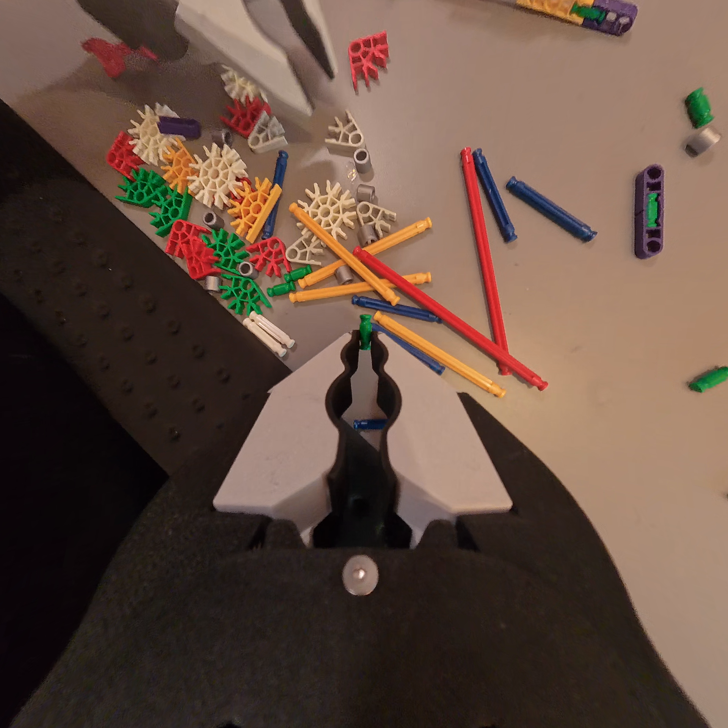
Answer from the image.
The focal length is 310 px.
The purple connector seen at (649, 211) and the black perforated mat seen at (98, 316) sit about 321 mm from each other.
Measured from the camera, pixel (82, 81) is 215 mm away.
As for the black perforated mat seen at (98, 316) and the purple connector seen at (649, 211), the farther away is the black perforated mat.
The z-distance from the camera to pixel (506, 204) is 175 mm.
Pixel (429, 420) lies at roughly 85 mm from the camera.
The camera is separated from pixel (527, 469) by 72 mm.
